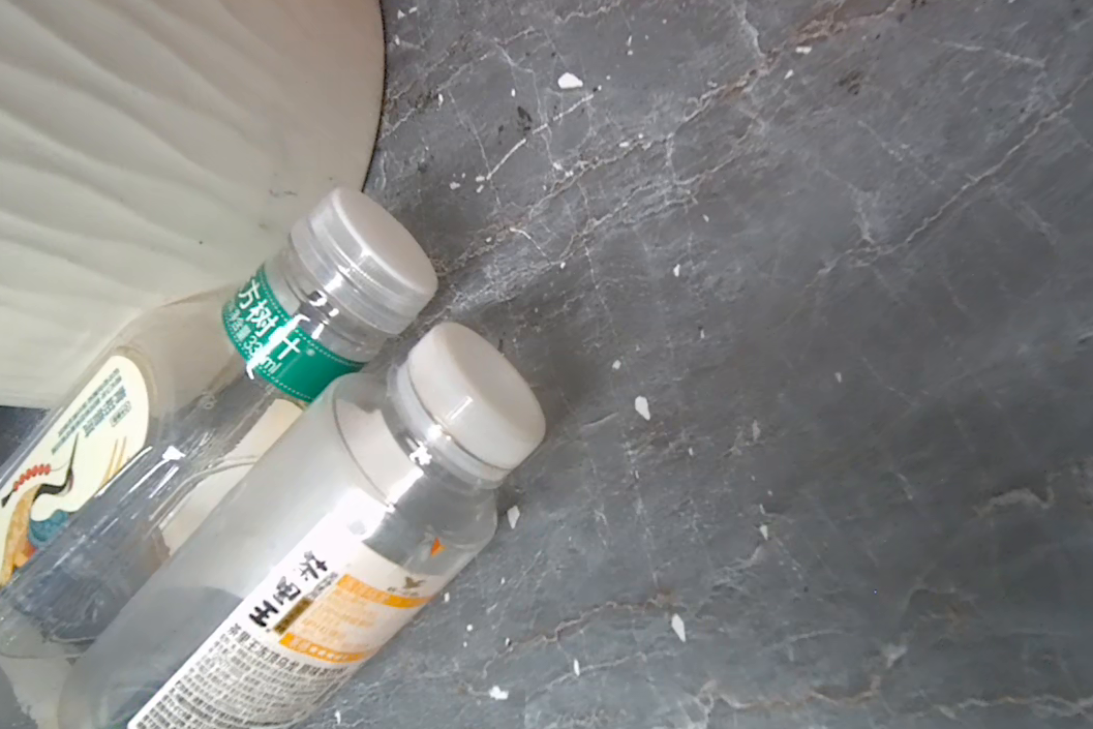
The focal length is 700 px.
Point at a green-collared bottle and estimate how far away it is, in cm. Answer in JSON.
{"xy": [187, 398], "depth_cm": 19.4}
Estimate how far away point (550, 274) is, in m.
0.218
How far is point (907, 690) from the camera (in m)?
0.161
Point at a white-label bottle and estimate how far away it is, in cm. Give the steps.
Location: (353, 522)
Endpoints: (223, 501), (378, 648)
Size in pixels = sqrt((378 - 223)^2 + (648 - 501)^2) = 214 px
Real size ≈ 5.4 cm
Depth = focal length * real size / size in pixels = 700 * 5.4 / 214 = 17.7 cm
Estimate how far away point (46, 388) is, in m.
0.224
